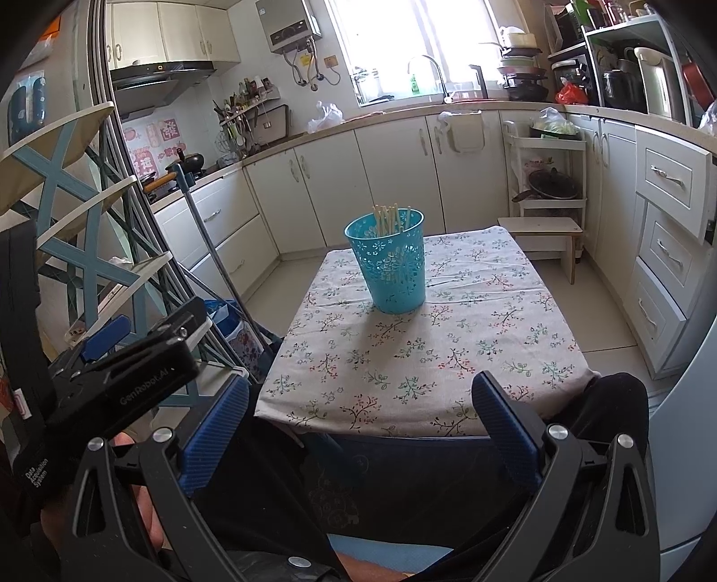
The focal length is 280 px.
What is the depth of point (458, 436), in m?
0.297
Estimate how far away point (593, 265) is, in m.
0.954
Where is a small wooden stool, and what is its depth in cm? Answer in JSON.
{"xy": [541, 225], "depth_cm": 95.5}
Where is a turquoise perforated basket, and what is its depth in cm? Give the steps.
Position in the image: (390, 264)
Endpoints: (359, 266), (423, 259)
Span in pixels = √((423 − 359)² + (266 − 259)²) = 64 px
True span ≈ 10.8 cm
Depth = focal length × true span ÷ span in pixels = 280 × 10.8 ÷ 64 = 47.2 cm
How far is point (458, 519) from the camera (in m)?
0.476
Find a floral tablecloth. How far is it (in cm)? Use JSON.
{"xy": [448, 340], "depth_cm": 41.2}
